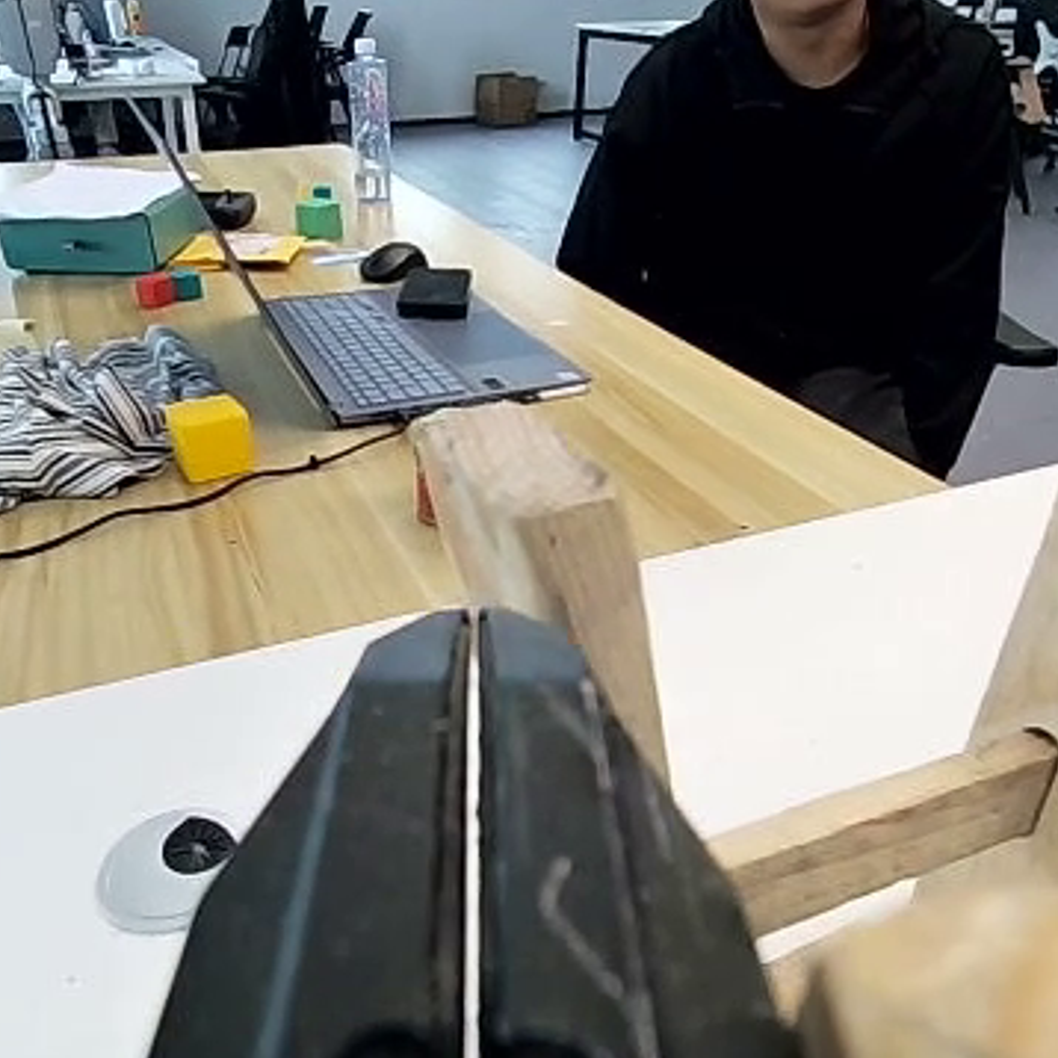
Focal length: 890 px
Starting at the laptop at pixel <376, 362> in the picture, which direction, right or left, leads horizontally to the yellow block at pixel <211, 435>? left
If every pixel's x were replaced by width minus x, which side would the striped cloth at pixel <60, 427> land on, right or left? right
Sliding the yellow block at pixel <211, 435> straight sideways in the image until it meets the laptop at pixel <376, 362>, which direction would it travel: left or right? right
